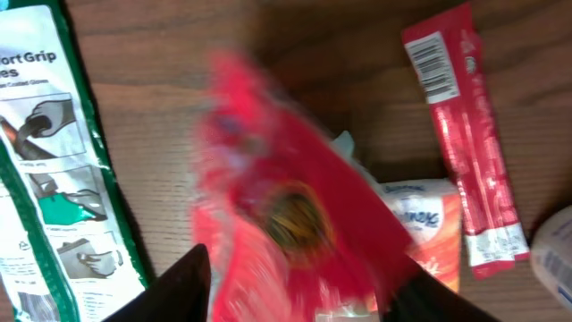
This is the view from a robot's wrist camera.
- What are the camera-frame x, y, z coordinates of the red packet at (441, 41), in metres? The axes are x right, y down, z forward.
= [0.080, -0.059, 0.144]
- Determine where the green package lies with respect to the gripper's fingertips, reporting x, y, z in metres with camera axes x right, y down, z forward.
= [-0.157, 0.050, 0.119]
